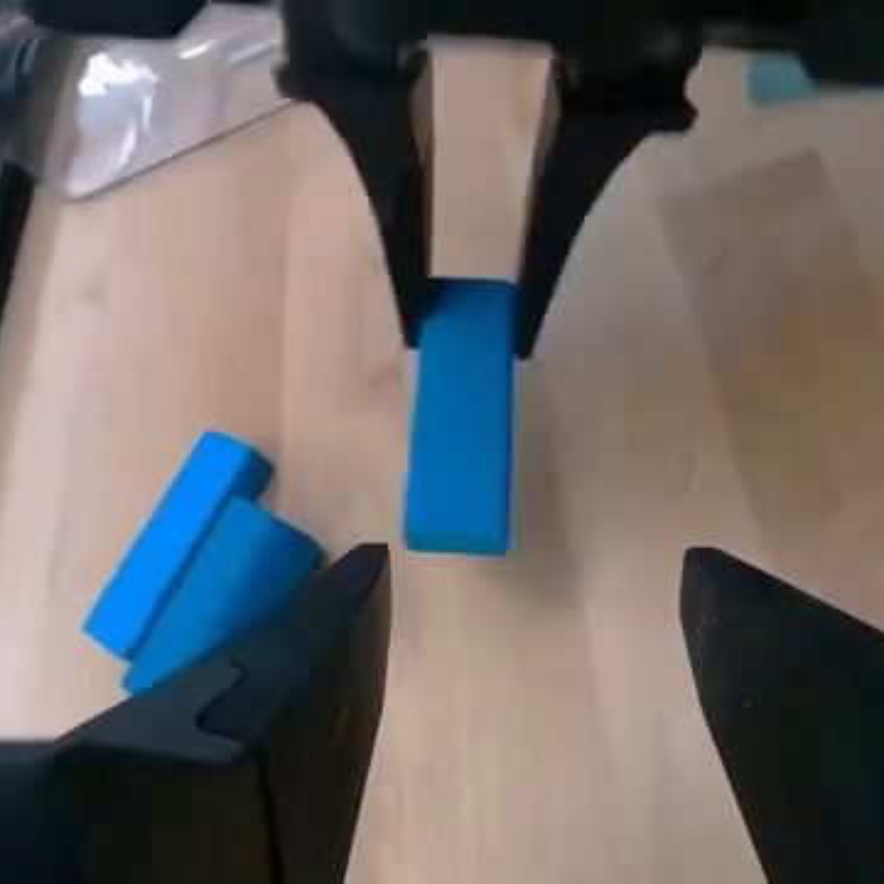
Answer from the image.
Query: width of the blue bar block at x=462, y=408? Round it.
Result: Around 0.02 m, I'd say.
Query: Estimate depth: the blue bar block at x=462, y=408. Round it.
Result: Close to 0.19 m.
